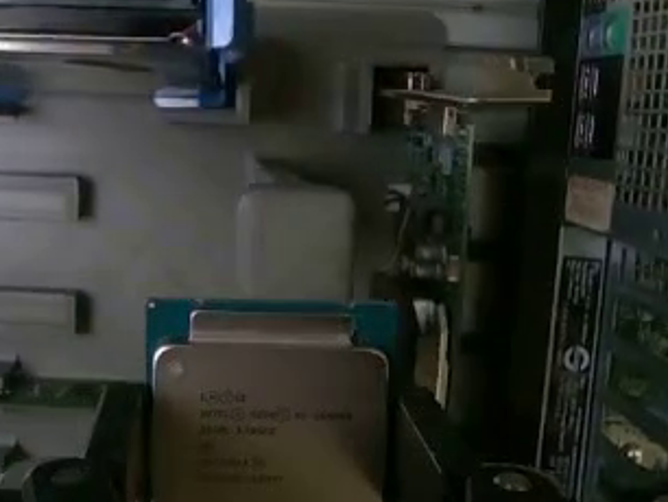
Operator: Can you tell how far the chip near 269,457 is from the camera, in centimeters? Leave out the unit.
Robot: 14.0
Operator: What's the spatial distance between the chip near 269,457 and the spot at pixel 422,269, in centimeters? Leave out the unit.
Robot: 16.3
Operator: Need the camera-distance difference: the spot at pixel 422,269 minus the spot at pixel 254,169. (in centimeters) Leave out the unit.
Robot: -4.7
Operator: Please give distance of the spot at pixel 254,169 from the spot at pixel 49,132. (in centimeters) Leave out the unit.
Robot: 8.4
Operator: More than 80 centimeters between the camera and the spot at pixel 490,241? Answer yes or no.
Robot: No
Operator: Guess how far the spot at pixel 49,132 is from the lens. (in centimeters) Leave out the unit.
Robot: 33.1
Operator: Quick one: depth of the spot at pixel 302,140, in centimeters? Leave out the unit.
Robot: 34.4
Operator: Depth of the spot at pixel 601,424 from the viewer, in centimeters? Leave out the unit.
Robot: 36.0
